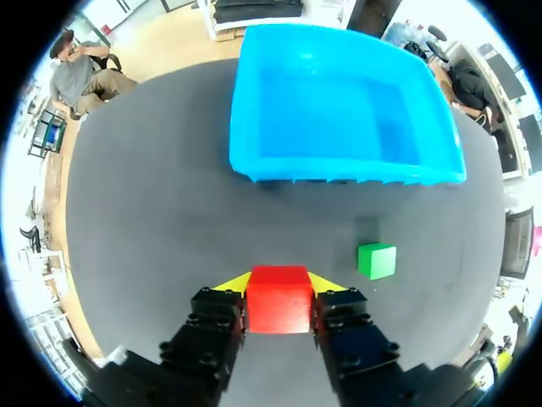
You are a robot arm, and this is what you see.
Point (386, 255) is 2.9 cm above the tabletop.
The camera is 17.1 cm above the tabletop.
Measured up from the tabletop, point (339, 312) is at 10.1 cm.
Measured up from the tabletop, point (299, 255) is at 0.0 cm.
